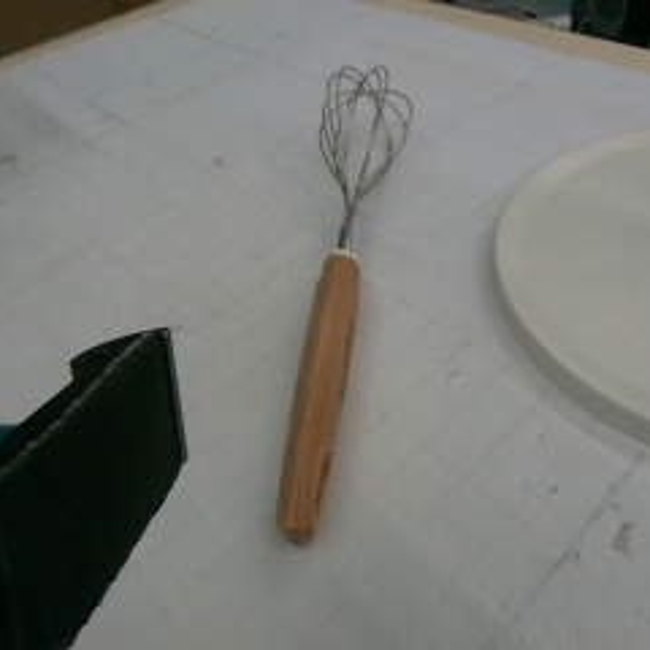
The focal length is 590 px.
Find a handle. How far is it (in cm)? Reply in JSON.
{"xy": [320, 383], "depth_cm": 20.6}
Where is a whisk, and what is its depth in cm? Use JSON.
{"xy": [364, 123], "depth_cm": 37.9}
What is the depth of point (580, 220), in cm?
26.8
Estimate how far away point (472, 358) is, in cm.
23.3
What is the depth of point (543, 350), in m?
0.22
